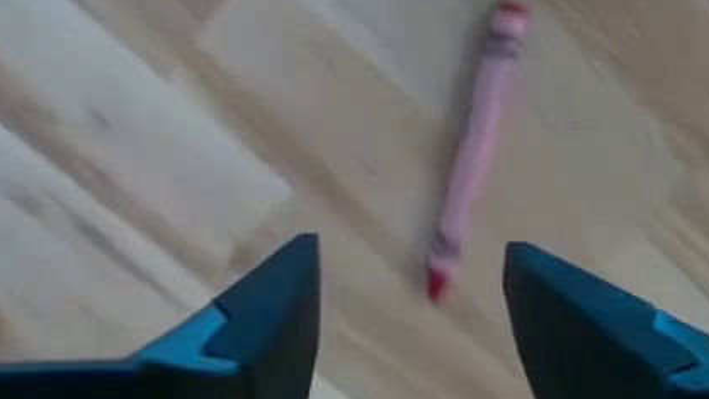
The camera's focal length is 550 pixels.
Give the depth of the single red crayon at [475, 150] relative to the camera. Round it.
Approximately 6 inches.
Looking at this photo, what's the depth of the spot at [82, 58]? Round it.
It's roughly 6 inches from the lens.
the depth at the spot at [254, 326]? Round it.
I'd estimate 3 inches.
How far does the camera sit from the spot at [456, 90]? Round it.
Around 6 inches.
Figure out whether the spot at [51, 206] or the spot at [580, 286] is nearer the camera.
The nearer one is the spot at [580, 286].
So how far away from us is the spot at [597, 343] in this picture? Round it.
About 3 inches.
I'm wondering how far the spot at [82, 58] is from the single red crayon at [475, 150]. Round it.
Straight line: 5 inches.
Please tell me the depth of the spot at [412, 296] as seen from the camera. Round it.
Roughly 7 inches.
